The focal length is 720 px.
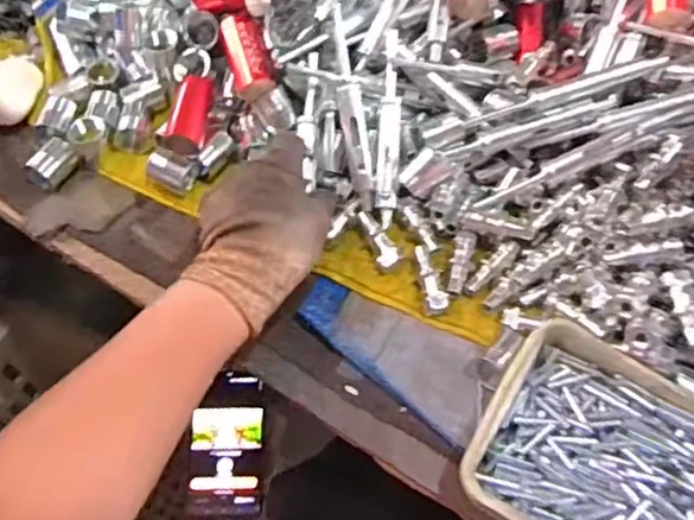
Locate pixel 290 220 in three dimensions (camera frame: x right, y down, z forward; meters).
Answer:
(-0.038, -0.027, 0.481)

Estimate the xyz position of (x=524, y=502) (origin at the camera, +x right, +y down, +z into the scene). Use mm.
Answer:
(109, 149, 450)

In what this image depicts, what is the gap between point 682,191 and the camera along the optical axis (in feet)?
1.690

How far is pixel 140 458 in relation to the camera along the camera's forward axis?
0.440 m

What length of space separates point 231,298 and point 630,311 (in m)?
0.261

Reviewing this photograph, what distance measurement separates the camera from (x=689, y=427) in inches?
18.63

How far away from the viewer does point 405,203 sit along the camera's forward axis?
0.567m

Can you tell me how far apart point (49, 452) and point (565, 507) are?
0.308 m

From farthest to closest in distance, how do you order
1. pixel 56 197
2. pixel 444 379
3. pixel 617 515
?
pixel 56 197 → pixel 444 379 → pixel 617 515

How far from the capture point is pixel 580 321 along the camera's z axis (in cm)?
49.8

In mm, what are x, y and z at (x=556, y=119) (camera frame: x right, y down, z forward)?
(160, -108, 554)

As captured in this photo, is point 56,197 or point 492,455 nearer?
point 492,455

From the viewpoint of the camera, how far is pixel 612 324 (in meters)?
0.499

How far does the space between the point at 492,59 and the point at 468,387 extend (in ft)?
0.952

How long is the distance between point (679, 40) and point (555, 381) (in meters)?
0.289

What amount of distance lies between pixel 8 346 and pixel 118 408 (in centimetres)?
47.0

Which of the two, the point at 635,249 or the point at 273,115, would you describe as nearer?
the point at 635,249

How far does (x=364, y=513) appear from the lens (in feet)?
2.140

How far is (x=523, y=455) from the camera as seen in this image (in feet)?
1.529

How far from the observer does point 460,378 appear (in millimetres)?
508

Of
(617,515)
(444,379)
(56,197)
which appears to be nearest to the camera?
(617,515)

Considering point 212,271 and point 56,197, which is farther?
point 56,197

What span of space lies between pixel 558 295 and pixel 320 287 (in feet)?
0.559
